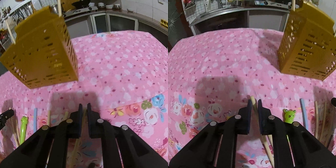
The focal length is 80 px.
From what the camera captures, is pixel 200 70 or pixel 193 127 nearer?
pixel 193 127

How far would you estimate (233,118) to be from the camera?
75 millimetres

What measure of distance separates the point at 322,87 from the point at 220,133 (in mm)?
246

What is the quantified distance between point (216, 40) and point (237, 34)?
0.07m

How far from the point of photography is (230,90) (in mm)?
149

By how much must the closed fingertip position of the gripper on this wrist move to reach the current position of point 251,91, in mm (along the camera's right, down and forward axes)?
(-4, -18, 18)

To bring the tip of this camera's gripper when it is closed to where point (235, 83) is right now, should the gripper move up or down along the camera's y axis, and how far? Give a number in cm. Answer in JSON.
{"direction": "up", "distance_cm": 3.3}

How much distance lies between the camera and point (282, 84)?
0.16m

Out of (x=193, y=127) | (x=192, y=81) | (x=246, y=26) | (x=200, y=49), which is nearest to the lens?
(x=193, y=127)

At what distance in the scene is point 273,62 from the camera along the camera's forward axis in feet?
0.60

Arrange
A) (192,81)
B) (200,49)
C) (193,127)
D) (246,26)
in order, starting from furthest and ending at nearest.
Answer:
1. (246,26)
2. (200,49)
3. (192,81)
4. (193,127)

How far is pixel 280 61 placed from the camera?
0.17 m

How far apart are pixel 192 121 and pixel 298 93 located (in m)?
0.23

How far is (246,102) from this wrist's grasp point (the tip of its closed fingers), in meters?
0.02

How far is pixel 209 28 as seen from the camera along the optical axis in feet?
2.07

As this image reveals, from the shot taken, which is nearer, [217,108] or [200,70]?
[217,108]

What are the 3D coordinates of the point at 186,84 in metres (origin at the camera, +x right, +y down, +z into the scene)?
(-0.163, 0.003, 0.148)

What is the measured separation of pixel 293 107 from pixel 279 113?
32mm

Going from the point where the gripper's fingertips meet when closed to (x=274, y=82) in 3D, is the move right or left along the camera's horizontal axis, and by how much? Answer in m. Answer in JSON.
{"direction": "right", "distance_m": 0.042}

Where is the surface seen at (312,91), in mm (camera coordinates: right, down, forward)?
(146, 20, 151)

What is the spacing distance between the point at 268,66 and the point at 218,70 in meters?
0.11

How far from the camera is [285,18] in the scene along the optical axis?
2.575 feet

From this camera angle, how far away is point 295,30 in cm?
9.3

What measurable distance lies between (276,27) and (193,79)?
127.8 centimetres

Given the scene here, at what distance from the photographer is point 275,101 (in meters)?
0.14

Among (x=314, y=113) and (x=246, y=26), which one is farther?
(x=246, y=26)

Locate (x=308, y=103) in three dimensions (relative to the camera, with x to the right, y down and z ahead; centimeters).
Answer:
(12.3, 4.4, 13.9)
